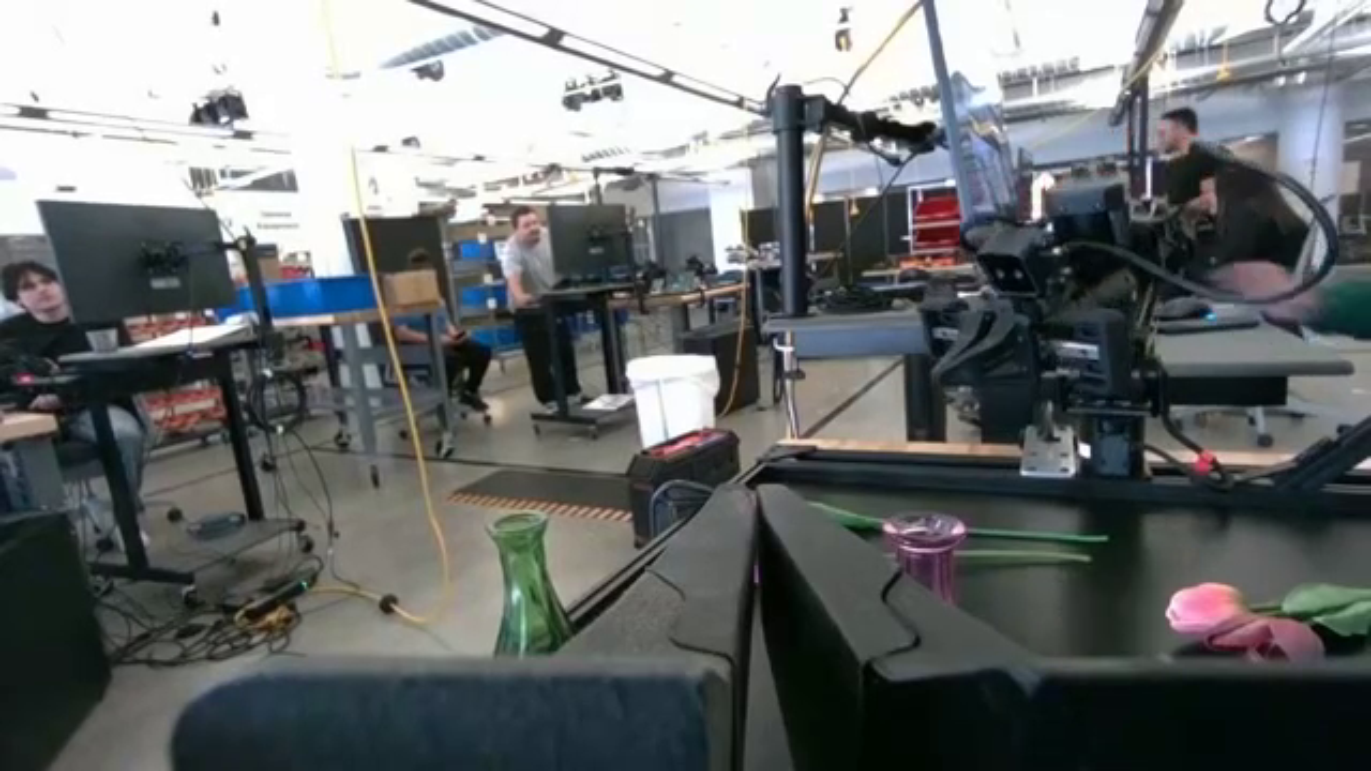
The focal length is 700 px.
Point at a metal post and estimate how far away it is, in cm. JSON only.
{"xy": [787, 99], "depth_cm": 117.6}
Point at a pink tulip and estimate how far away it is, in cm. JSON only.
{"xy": [1207, 607], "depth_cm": 42.2}
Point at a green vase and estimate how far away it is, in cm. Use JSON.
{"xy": [536, 624], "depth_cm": 40.2}
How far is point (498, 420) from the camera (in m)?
4.913
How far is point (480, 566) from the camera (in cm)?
265.0
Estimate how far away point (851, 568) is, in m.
0.076
